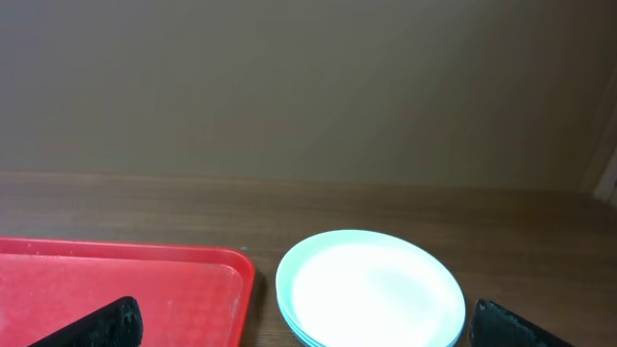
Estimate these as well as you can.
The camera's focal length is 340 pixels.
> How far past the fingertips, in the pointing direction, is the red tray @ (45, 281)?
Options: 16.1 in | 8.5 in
8.5 in
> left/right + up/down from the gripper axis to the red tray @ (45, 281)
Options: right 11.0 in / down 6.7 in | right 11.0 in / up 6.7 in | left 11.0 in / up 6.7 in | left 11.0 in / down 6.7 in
left 11.0 in / down 6.7 in
